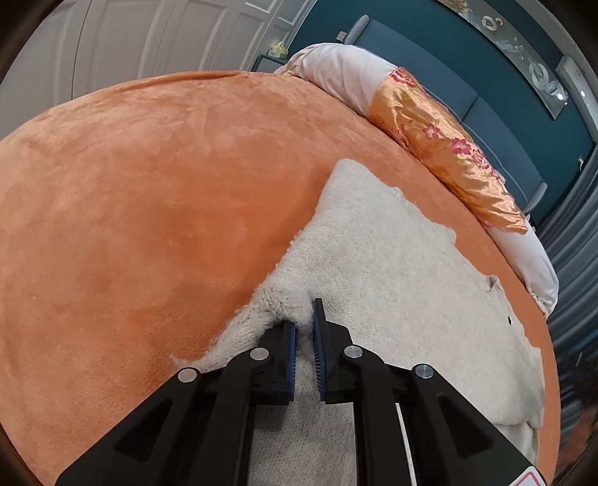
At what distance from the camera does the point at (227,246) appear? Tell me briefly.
Its depth is about 0.124 metres.

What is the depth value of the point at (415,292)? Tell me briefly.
0.173 metres.

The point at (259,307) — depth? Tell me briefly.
Roughly 0.099 metres from the viewpoint.

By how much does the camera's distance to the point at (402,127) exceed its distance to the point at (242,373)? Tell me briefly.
Something like 0.572 metres.

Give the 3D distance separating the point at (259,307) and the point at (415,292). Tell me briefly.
Roughly 0.136 metres.

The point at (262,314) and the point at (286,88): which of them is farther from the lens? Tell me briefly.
The more distant is the point at (286,88).

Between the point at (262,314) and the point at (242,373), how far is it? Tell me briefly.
It comes to 0.035 metres.

